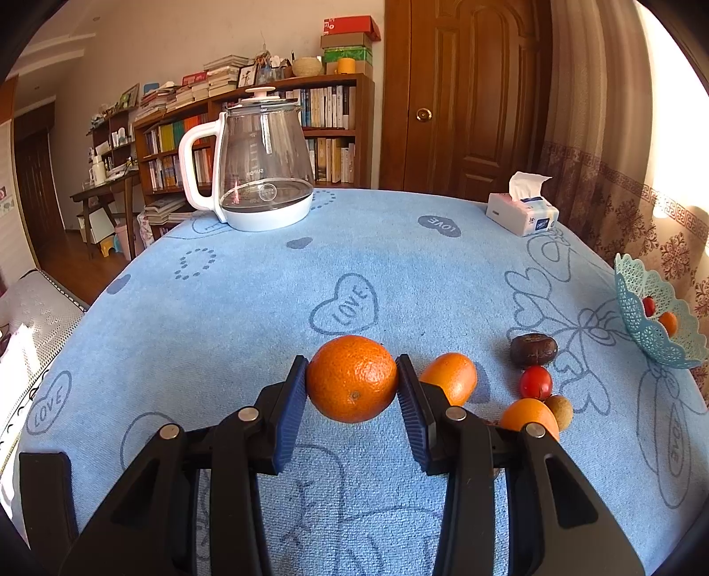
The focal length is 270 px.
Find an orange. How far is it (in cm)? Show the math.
Position in the image: (353, 379)
Endpoints: (306, 379), (397, 379)
Size in pixels = 397 − 306 = 91 px
True size ≈ 3.7 cm
Distance = focal length × true size / size in pixels = 270 × 3.7 / 91 = 11.0 cm
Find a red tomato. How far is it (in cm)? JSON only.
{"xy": [535, 383], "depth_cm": 15.3}
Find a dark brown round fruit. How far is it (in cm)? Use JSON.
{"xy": [532, 348], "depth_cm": 16.7}
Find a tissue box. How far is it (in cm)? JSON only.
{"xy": [525, 216], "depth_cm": 36.5}
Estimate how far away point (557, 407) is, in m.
0.133
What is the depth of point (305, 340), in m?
0.208
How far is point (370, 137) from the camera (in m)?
1.178
